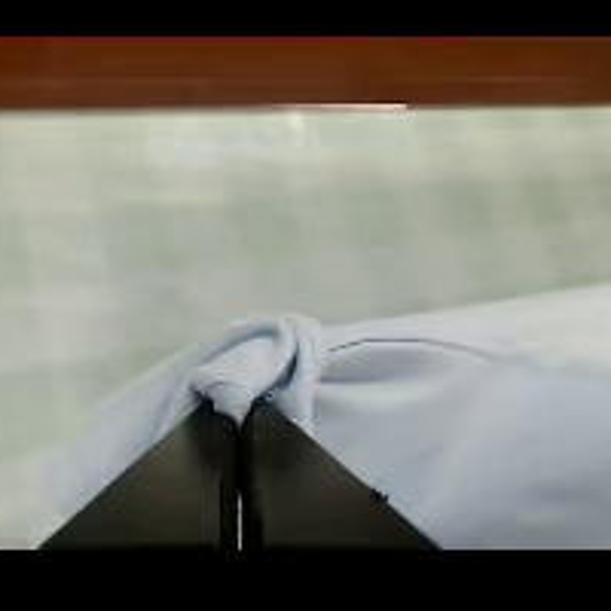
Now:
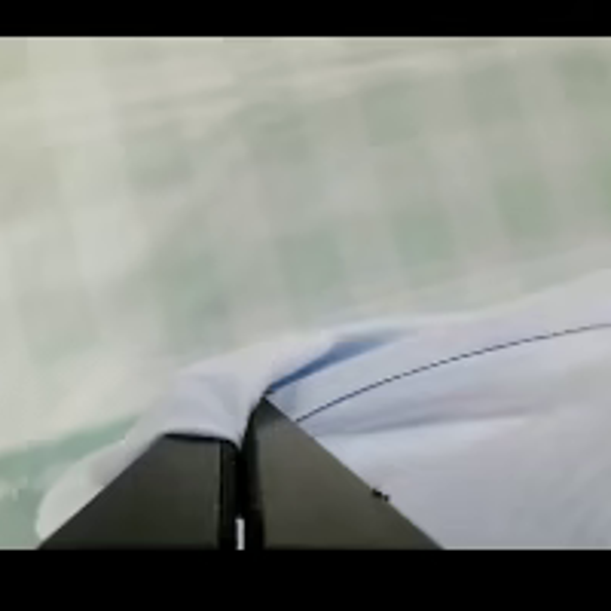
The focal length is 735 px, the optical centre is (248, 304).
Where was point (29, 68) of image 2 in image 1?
out of view
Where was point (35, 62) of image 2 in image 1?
out of view
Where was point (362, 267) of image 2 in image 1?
out of view
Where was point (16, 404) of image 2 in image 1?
out of view
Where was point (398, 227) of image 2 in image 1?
out of view
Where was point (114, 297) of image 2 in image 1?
out of view
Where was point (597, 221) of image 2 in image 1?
out of view
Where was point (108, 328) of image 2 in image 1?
out of view
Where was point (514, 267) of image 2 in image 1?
out of view
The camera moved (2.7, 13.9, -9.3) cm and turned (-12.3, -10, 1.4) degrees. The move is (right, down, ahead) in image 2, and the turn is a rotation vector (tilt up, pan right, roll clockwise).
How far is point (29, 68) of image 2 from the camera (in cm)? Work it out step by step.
In image 1: out of view, so can't triangulate
Depth ~ 42.9 cm
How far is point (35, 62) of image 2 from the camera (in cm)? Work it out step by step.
In image 1: out of view, so can't triangulate
Depth ~ 43.0 cm
